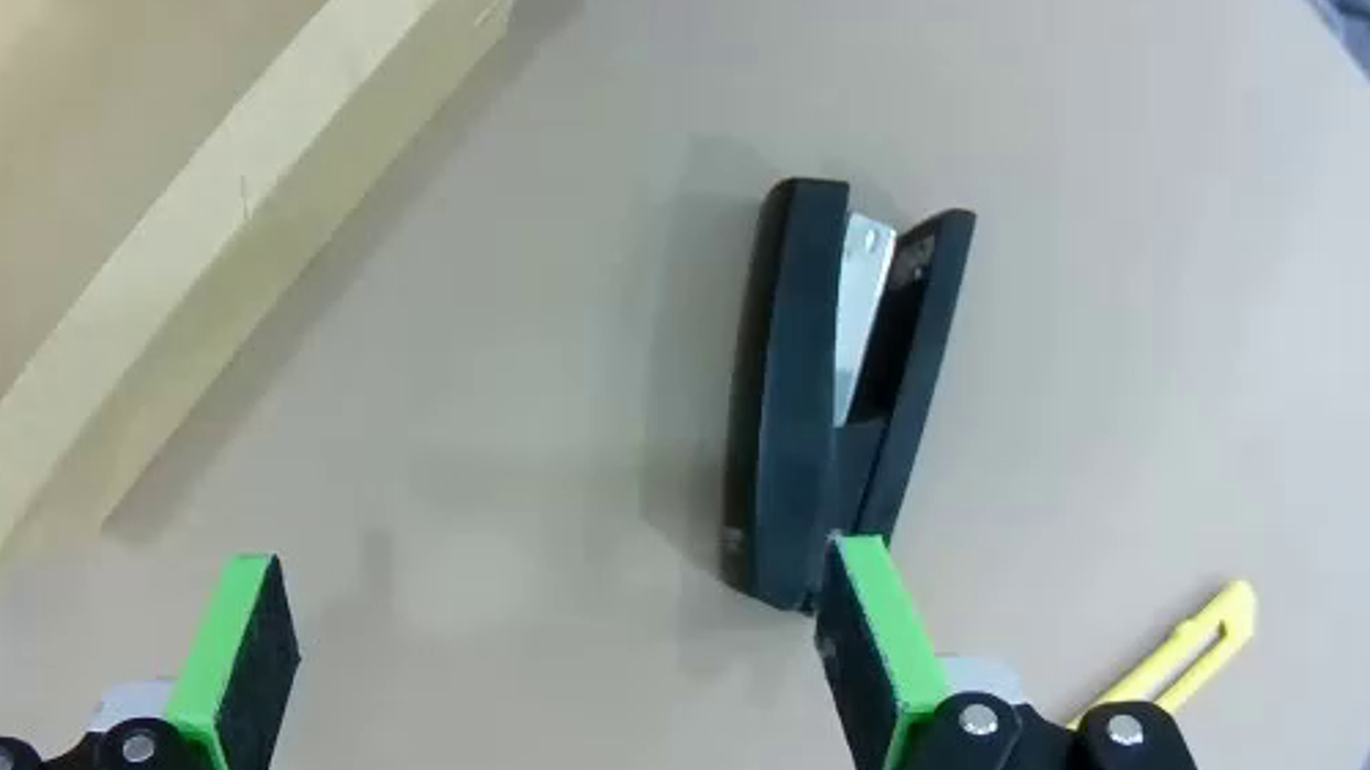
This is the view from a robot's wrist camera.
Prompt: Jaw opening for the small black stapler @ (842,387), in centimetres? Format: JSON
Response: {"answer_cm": 5.3}

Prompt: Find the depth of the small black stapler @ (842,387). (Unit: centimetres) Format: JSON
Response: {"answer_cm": 25.5}

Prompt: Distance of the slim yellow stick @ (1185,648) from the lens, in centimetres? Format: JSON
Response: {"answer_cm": 27.8}

